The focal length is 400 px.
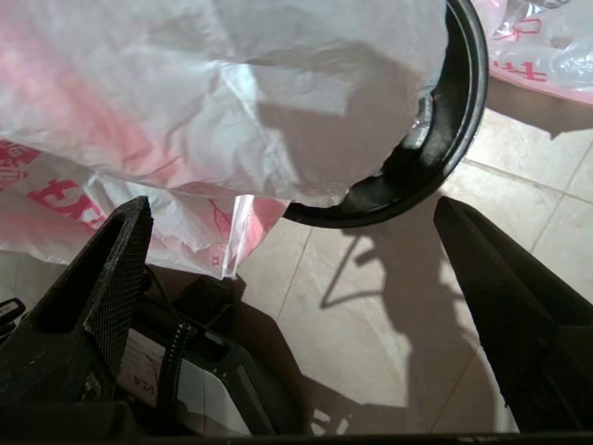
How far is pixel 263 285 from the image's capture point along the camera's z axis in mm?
718

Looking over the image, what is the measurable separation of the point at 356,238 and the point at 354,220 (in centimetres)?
27.6

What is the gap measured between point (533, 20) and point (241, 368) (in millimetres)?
502

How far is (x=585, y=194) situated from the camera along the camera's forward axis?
55.8cm

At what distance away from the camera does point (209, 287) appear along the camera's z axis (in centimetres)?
66.4

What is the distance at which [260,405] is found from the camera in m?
0.52

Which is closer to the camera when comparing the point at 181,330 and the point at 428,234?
the point at 181,330

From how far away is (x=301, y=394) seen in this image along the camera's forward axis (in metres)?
0.74

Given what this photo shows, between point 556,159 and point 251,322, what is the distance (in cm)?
54.5

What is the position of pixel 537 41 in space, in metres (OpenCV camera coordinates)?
(0.219, -0.166, 0.377)

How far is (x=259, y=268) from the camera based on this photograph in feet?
2.34

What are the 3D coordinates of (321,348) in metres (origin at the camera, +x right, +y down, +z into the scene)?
(0.042, 0.224, 0.708)

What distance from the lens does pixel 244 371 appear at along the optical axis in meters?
0.52

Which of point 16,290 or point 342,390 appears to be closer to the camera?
point 342,390

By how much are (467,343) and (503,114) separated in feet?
1.14

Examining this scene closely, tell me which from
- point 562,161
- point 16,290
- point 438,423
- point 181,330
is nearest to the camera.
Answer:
point 181,330

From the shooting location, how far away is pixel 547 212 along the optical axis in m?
0.57

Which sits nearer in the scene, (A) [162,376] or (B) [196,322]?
(A) [162,376]

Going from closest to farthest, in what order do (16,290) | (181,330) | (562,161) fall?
(181,330) < (562,161) < (16,290)

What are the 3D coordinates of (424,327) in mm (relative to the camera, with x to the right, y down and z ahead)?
(203, 169, 653)

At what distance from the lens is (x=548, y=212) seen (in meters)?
0.57

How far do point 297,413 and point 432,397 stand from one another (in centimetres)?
23.3

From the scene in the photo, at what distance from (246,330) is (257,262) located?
138 millimetres
